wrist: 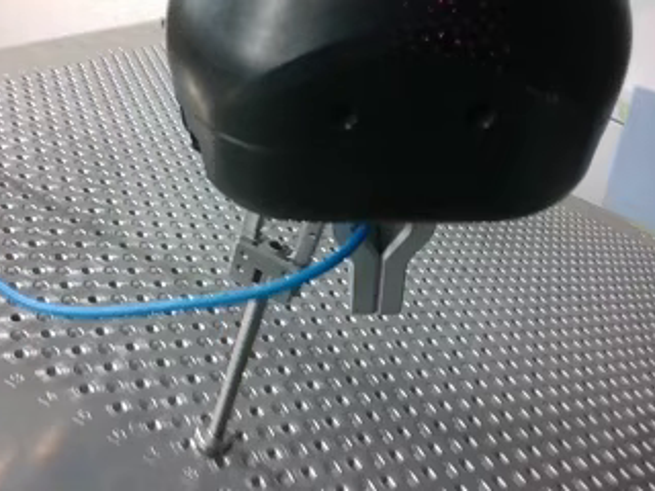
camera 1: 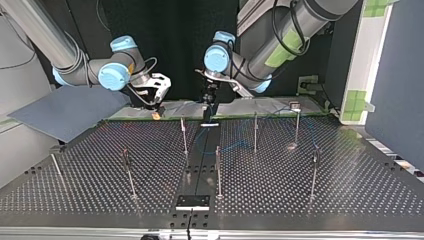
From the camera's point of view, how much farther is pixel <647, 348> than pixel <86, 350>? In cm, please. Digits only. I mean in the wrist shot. 21.2
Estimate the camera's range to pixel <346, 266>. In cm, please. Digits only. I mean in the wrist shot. 50.6
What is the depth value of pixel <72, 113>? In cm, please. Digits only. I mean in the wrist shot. 57.5
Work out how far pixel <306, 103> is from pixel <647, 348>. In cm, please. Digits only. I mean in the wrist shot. 56.7
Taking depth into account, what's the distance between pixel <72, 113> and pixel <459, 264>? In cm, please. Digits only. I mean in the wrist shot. 38.1
